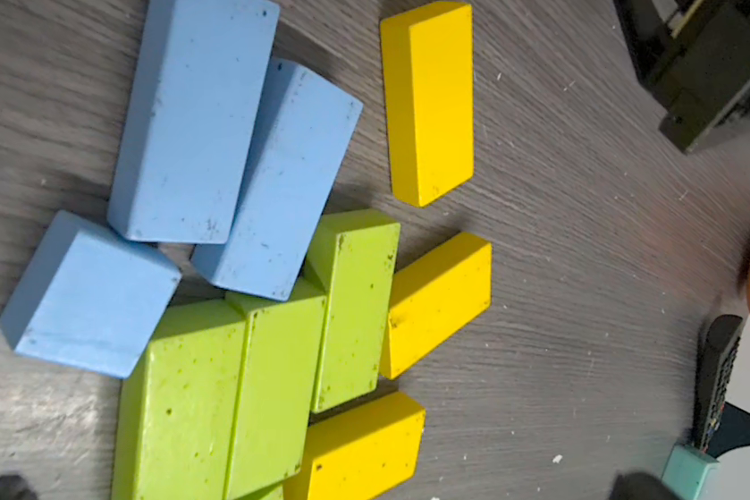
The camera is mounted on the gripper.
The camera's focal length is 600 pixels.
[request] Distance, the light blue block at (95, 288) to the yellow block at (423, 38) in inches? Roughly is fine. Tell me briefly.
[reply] Around 5 inches.
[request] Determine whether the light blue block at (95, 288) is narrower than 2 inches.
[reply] yes
